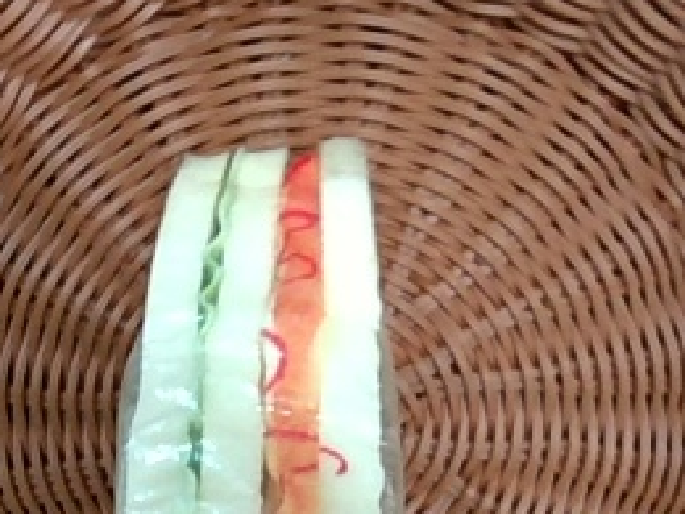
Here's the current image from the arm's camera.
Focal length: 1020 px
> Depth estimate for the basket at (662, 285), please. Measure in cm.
Approx. 27.4 centimetres.
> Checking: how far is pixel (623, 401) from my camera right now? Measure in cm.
Approx. 27.2 centimetres.
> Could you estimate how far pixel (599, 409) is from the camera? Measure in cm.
Approx. 27.2 centimetres.
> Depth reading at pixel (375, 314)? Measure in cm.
Approx. 21.4 centimetres.
